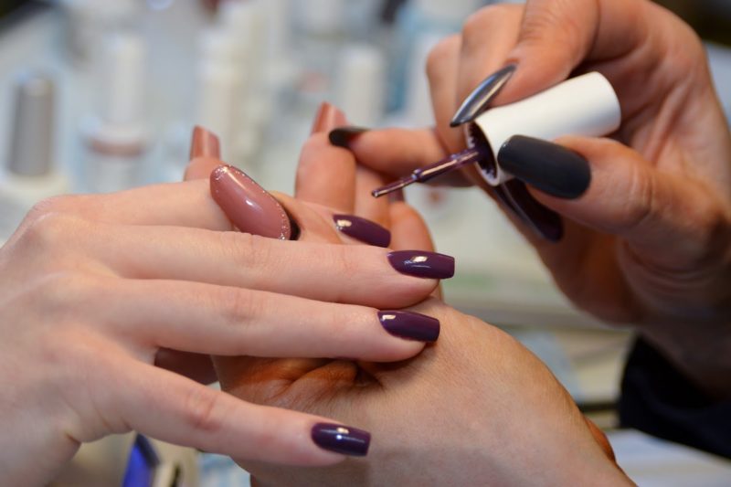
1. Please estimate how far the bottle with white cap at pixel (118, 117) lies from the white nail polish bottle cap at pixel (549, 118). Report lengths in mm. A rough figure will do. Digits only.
213
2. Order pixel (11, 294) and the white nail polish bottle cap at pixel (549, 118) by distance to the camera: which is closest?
pixel (11, 294)
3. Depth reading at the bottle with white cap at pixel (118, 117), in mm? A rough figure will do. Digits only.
488
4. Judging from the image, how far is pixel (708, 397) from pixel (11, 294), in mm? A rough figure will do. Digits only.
225
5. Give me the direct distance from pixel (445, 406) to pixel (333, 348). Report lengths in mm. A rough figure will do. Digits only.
28
